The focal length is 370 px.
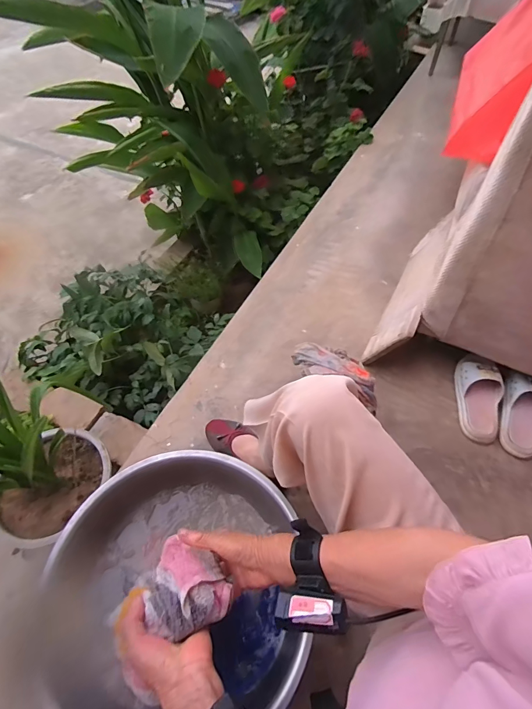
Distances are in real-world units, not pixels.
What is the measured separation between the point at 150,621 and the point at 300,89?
8.204 feet

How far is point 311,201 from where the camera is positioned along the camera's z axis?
1.706 meters

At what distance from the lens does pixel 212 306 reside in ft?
6.573

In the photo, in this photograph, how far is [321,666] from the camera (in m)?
0.612

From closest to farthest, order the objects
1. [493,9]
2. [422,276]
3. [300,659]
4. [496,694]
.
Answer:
[496,694] → [300,659] → [422,276] → [493,9]

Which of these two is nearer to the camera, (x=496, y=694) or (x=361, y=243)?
(x=496, y=694)

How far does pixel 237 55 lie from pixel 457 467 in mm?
1412

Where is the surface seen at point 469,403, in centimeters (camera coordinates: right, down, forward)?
(49.2, 11.8, 89.2)

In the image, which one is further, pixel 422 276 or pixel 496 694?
pixel 422 276

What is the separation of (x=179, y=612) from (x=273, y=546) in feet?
0.408

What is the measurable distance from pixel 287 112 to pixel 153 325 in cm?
167.5

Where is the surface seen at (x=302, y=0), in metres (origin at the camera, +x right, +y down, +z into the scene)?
(0.192, -1.833, 1.911)

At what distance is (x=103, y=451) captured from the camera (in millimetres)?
885

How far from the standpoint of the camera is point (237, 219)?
5.662ft

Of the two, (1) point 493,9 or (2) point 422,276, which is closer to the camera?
(2) point 422,276

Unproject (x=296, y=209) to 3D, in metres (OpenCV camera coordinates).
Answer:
(0.137, -0.649, 1.653)

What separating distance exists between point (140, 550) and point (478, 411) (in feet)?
2.575

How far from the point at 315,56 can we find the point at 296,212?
1.058 m

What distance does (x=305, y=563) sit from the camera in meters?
0.395

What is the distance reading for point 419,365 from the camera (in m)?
1.011

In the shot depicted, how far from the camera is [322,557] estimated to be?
38.6 cm

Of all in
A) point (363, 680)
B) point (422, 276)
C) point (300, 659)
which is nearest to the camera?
point (363, 680)

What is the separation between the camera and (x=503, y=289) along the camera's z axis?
0.722 m
